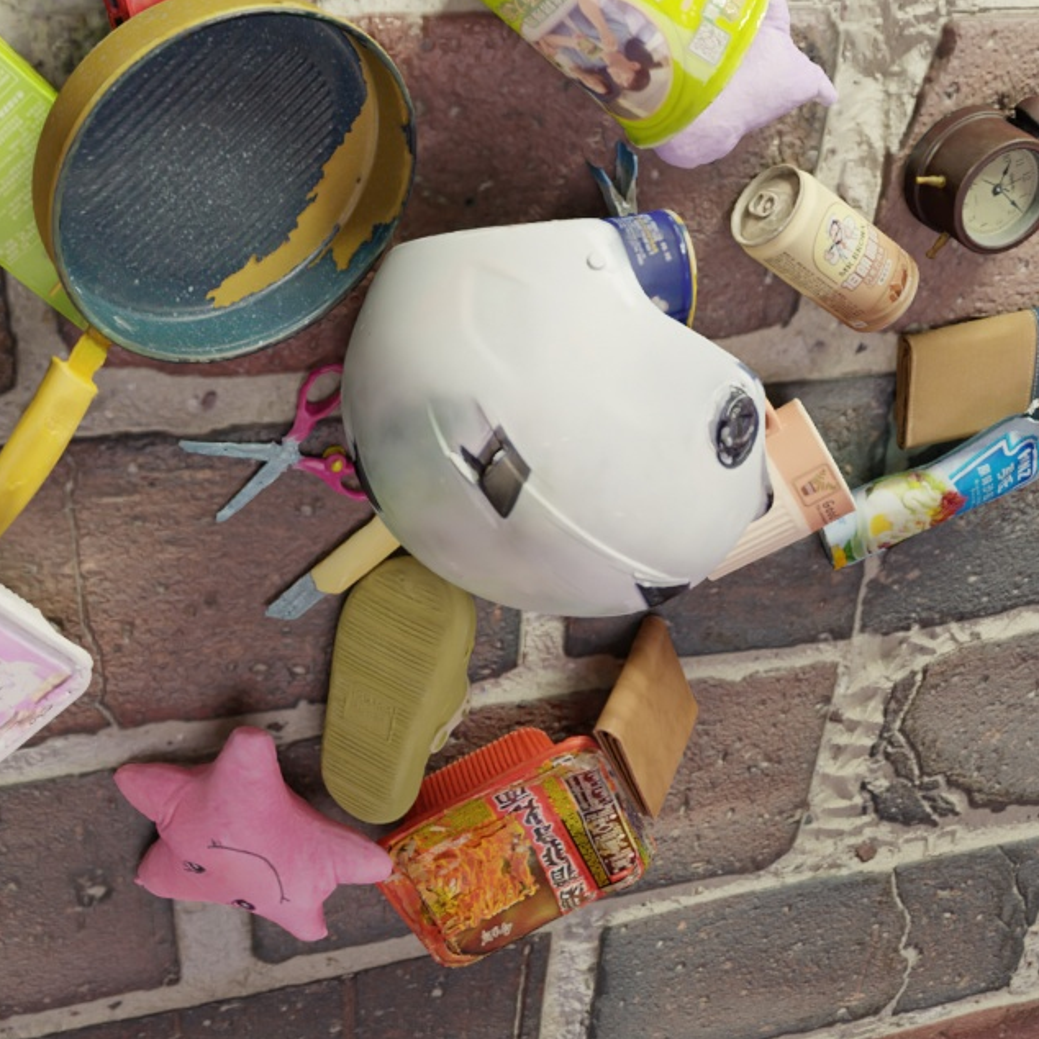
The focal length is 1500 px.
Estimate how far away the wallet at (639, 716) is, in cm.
107.3
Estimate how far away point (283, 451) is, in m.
0.890
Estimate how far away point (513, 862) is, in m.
1.054
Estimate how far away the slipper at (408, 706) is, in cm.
99.4
